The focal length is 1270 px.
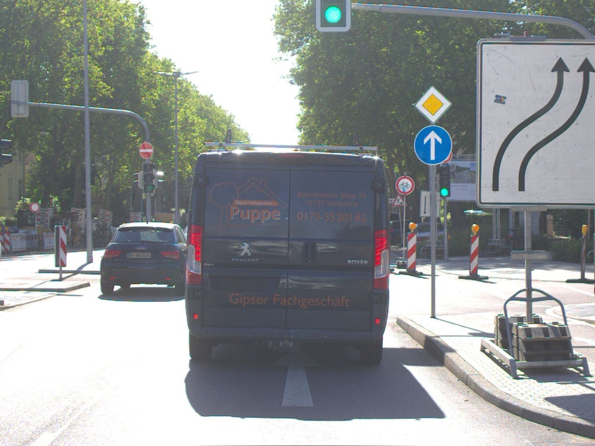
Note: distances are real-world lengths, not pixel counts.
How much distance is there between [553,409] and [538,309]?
15.1m

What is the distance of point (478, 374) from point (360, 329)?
119 centimetres

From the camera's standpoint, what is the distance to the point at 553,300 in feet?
87.7

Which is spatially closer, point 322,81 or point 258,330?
point 258,330

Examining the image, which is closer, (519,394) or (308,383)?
(519,394)

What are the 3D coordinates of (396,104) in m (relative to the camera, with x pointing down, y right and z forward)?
(-5.97, 4.99, 64.49)

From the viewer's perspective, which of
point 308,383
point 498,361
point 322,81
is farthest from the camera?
point 322,81

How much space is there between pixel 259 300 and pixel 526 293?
58.3 ft

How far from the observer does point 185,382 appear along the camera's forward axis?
11543mm

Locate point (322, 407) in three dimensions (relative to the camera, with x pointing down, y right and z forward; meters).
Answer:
(1.46, 0.20, 10.14)

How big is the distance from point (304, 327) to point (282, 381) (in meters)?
0.58

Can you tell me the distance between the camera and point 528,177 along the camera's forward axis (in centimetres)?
1220

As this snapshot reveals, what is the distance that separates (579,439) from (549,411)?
32.0 inches

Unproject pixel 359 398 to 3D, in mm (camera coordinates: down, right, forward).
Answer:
(1478, 524, 10802)

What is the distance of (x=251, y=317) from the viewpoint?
1223cm

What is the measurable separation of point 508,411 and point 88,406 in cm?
330

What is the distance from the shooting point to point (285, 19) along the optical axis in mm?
67314

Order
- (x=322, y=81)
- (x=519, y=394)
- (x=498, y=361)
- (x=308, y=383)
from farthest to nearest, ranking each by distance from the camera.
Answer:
(x=322, y=81) > (x=498, y=361) > (x=308, y=383) > (x=519, y=394)

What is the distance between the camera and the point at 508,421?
9.61m

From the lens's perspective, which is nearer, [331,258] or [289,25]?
[331,258]

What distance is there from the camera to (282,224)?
480 inches

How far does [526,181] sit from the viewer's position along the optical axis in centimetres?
1223

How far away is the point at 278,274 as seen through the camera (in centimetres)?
1227
